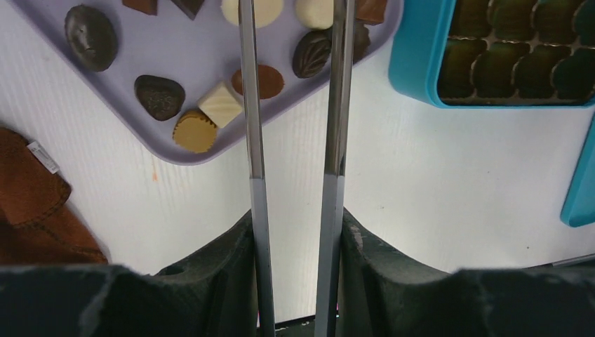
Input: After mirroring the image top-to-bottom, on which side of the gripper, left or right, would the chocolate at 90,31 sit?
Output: left
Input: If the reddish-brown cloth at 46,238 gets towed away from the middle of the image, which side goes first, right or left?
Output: left
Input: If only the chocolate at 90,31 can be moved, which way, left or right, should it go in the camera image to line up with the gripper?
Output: right
